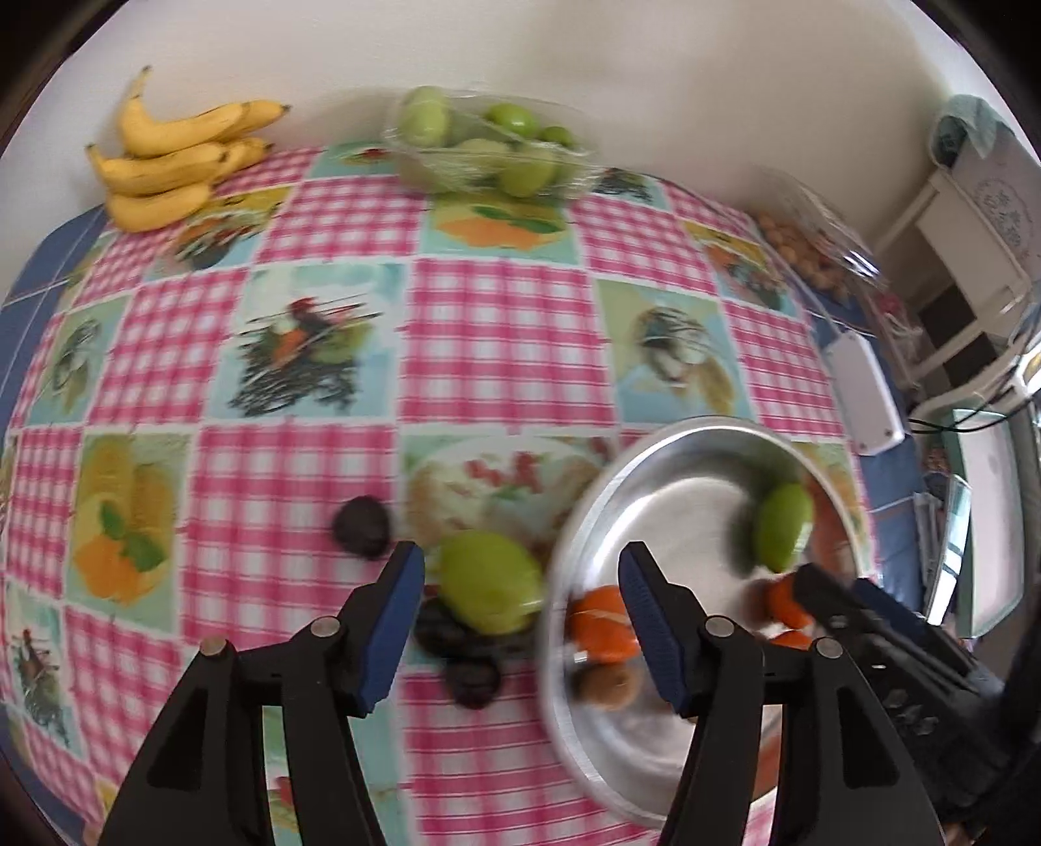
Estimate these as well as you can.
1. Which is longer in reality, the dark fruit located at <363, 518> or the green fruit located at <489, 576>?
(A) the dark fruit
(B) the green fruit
(B)
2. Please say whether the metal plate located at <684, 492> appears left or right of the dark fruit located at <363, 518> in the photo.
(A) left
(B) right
(B)
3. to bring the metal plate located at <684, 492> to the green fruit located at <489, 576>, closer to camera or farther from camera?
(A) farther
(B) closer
(B)
